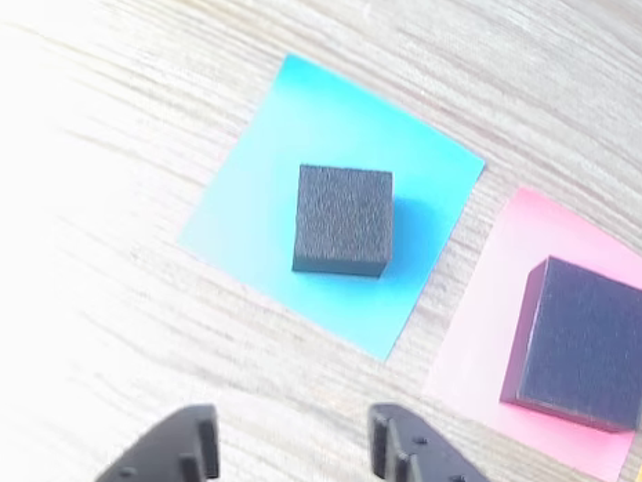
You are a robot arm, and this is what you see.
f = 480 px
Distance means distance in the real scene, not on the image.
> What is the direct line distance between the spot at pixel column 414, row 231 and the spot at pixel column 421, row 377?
approximately 105 mm
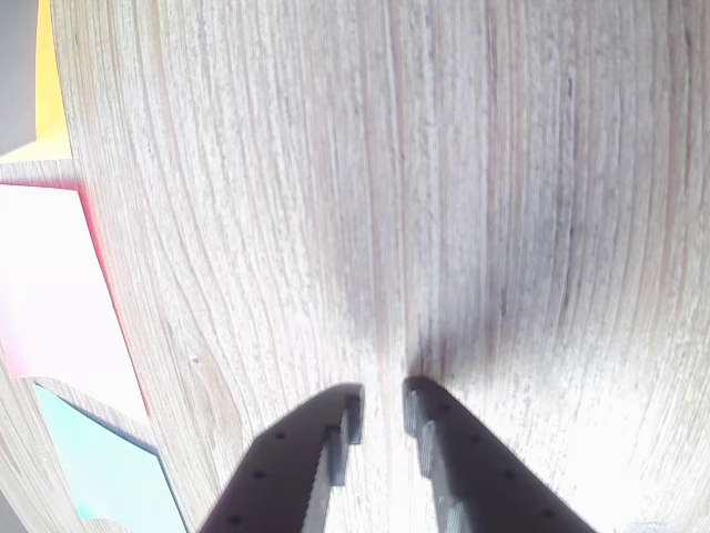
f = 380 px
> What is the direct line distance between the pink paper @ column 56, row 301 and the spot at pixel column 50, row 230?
approximately 40 mm
